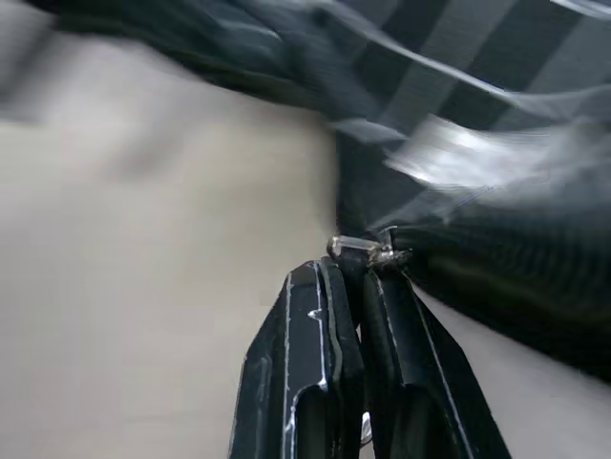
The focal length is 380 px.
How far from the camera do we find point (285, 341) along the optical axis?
0.06 meters

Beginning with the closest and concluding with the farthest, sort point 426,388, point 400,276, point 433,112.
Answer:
point 426,388, point 400,276, point 433,112

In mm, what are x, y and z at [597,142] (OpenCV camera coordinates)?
(91, -27, 114)

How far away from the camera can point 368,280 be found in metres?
0.08

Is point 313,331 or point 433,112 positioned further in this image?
point 433,112

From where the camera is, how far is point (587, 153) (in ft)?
0.36

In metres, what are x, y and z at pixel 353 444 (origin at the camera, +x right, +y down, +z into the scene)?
(0.009, 0.037, 0.065)

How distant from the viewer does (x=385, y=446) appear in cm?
6.3

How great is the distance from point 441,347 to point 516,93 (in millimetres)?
111

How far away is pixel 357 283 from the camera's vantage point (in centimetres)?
8.3

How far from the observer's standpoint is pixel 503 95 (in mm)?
133

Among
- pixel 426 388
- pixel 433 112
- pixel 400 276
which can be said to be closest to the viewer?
pixel 426 388

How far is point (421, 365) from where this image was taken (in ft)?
0.20

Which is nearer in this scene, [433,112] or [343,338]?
[343,338]

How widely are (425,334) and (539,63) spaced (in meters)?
0.12

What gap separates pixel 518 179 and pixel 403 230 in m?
0.05

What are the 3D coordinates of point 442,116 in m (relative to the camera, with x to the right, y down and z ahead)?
(0.051, -0.041, 0.134)

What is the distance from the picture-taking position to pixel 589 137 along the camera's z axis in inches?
4.56

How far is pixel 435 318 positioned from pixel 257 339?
0.03m

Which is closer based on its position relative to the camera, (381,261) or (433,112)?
(381,261)

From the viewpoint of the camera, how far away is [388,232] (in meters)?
0.09

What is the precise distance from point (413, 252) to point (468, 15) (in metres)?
0.11

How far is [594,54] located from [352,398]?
5.90 inches
